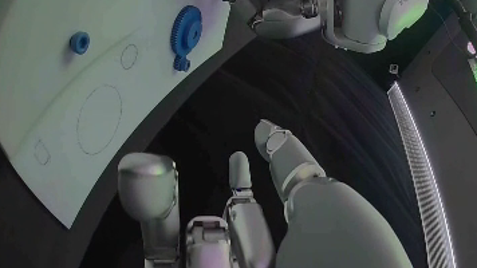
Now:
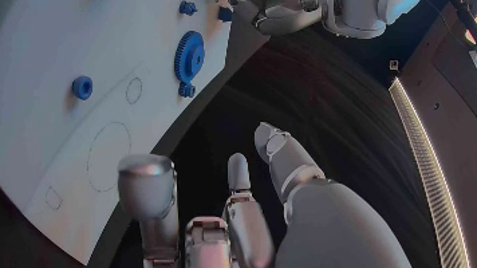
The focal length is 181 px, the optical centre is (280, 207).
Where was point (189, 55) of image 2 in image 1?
[186, 28]
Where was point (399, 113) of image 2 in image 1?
[396, 117]
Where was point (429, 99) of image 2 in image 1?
[426, 107]
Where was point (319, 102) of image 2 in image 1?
[316, 97]
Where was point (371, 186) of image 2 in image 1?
[363, 185]
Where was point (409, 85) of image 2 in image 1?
[407, 90]
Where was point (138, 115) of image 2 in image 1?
[131, 82]
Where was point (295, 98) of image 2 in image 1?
[292, 90]
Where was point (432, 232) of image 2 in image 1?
[421, 237]
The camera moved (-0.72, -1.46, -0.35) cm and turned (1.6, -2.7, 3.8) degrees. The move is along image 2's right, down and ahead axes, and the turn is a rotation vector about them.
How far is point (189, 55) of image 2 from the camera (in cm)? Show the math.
In image 1: (186, 28)
Lens distortion: too large to triangulate
Depth ≈ 19.0 cm
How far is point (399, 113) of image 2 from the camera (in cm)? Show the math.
In image 1: (396, 117)
Lens distortion: too large to triangulate
Depth ≈ 207.2 cm
